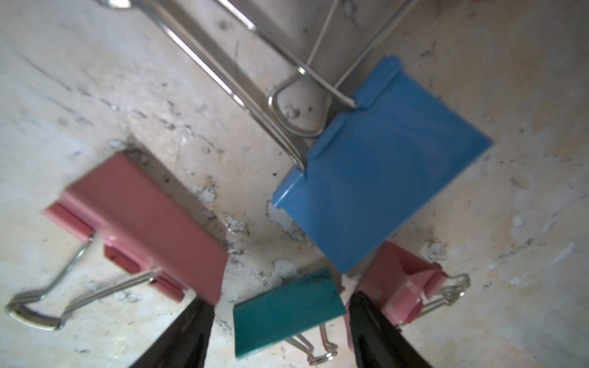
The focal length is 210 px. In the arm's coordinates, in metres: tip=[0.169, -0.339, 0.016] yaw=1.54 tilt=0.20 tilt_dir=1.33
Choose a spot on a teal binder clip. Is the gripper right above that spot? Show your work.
Teal binder clip: at (273, 317)
Going straight down, the gripper lands at: (285, 301)
Offset right in the picture ≈ -0.007 m
Offset up in the picture ≈ 0.000 m
Picture right, in the arm's axes = (cos(yaw), sin(yaw)) = (cos(1.54), sin(1.54)) = (0.031, 1.000)
Picture up, in the arm's axes = (-sin(yaw), cos(yaw)) = (-1.000, 0.031)
Move = offset right × picture right + offset up × picture up = -0.007 × (0.031, 1.000) + 0.000 × (-1.000, 0.031) = (0.000, -0.007) m
New position = tip + move = (0.169, -0.339) + (0.000, -0.007) = (0.169, -0.346) m
Distance to move = √(0.000² + (-0.007)²) = 0.007 m
Lined up (within 0.02 m)? 0.007 < 0.02, so yes
